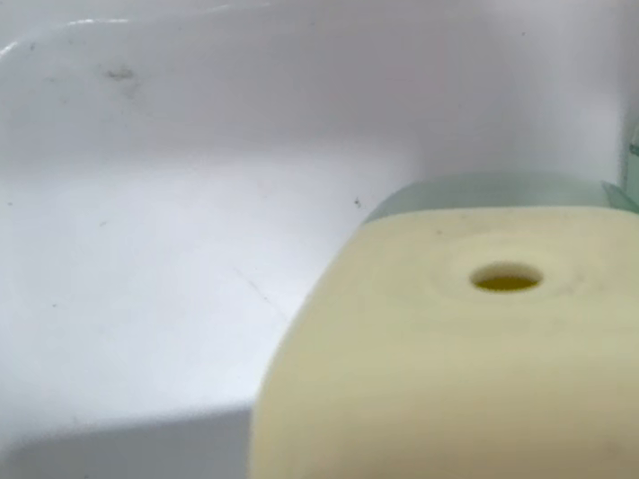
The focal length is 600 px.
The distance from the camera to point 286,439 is 3 inches.
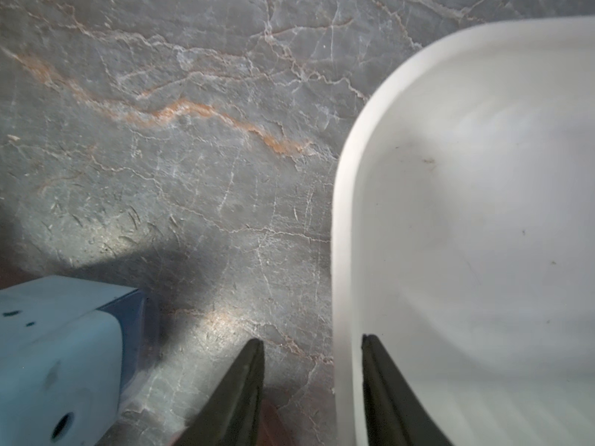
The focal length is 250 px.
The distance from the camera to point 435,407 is 6 inches.
